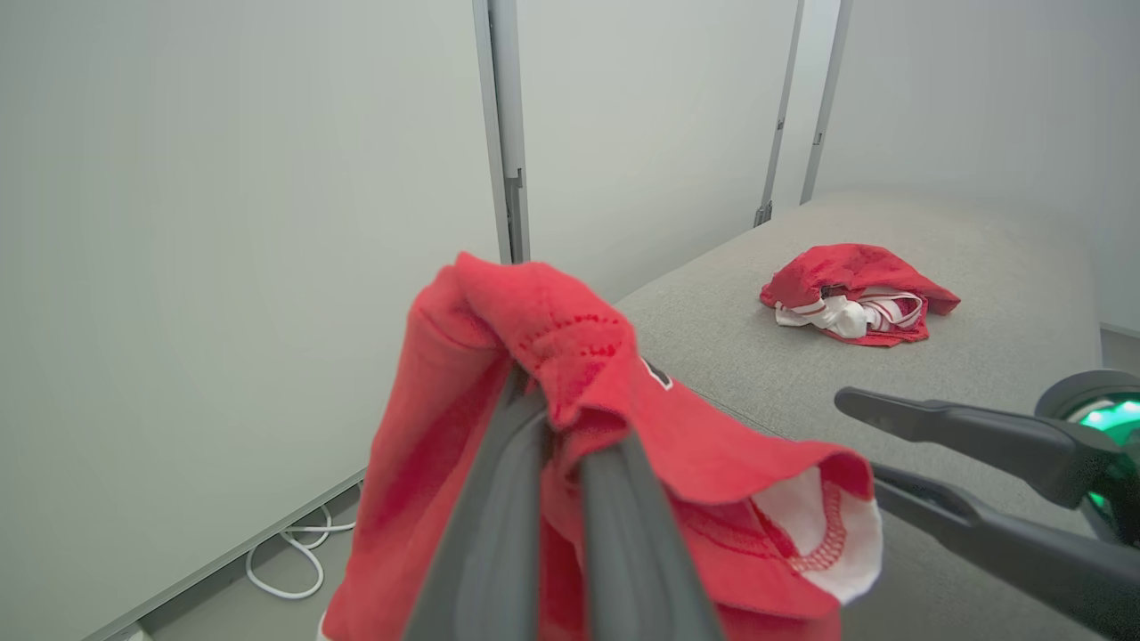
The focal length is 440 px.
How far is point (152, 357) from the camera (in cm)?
47.1
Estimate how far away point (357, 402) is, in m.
0.680
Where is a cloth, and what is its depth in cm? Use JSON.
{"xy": [849, 288], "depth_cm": 48.7}
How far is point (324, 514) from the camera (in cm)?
73.0
